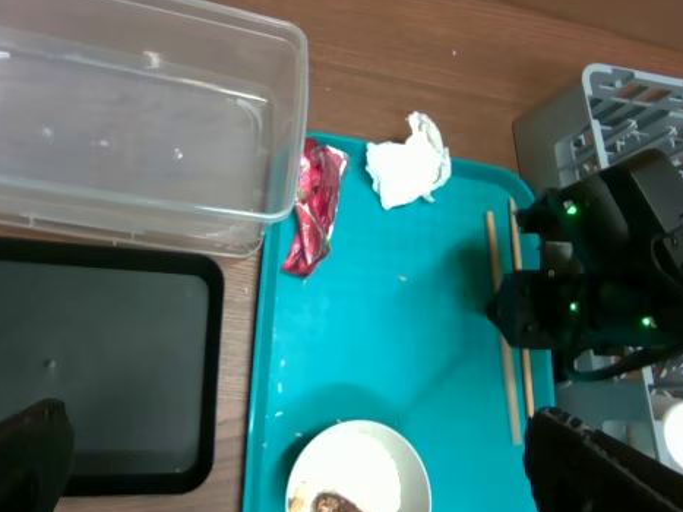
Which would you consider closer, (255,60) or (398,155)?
(255,60)

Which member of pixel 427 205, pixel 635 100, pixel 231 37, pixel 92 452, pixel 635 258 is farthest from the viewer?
pixel 635 100

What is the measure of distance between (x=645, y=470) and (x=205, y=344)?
37.5cm

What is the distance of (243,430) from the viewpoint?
0.397 m

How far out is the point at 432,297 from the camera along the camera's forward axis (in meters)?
0.490

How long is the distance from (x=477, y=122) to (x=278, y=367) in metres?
0.373

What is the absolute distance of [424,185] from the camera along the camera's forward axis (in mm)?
498

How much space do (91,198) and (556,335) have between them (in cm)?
37.1

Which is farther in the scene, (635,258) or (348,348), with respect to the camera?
(348,348)

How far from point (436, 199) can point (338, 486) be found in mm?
302

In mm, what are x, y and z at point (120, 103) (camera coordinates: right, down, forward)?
(-213, -147, 440)

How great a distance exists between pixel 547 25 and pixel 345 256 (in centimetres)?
46.1

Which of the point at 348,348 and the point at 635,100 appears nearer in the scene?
the point at 348,348

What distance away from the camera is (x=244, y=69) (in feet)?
1.497

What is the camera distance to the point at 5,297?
1.197 feet

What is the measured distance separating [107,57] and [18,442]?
46.3cm

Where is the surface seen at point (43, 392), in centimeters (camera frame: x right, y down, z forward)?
(-23.7, 10.9, 35.6)

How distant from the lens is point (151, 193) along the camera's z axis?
0.426m

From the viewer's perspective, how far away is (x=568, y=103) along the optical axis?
0.522 m

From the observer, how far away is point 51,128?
1.355 ft

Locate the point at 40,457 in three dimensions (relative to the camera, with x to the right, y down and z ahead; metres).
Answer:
(-0.053, 0.036, 0.079)

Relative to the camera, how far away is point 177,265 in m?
0.410

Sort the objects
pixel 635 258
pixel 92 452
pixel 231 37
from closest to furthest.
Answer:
pixel 635 258, pixel 92 452, pixel 231 37
